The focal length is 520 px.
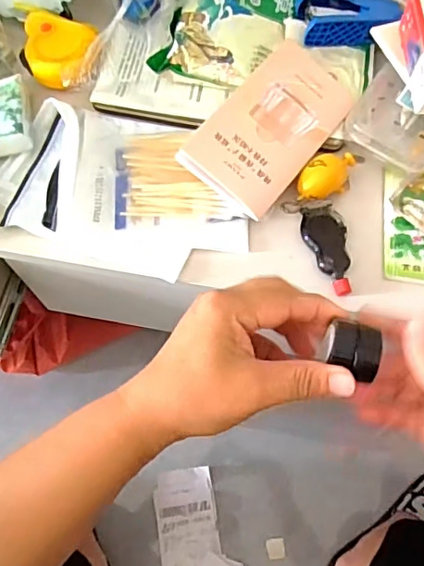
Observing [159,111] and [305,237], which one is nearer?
[305,237]

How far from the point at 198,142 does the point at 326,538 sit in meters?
0.598

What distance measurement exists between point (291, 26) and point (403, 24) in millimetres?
105

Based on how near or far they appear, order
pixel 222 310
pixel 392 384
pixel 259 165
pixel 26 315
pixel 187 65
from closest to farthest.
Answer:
1. pixel 222 310
2. pixel 392 384
3. pixel 259 165
4. pixel 187 65
5. pixel 26 315

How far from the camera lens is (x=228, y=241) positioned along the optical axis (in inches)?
17.54

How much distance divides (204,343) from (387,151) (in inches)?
11.31

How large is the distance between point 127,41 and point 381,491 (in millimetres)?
675

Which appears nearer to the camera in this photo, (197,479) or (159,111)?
(159,111)

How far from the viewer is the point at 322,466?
2.530ft

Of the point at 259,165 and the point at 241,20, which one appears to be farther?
the point at 241,20

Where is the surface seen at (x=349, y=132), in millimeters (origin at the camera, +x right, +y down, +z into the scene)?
(125, -137, 462)

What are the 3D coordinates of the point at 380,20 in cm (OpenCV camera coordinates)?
(16.6, -25.7, 49.6)

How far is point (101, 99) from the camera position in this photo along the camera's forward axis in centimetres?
48.5

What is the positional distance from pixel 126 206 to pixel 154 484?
0.484 m

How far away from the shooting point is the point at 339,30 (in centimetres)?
49.4

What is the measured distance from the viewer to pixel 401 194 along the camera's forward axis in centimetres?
45.3

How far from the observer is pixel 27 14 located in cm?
51.9

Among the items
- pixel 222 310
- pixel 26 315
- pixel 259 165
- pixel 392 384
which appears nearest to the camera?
pixel 222 310

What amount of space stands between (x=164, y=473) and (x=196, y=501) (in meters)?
0.061

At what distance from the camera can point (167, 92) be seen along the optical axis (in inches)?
19.38

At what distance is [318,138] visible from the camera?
1.503 ft

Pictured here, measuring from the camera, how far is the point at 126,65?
505mm

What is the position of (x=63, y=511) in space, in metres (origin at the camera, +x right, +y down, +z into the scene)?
(-0.076, 0.116, 0.270)
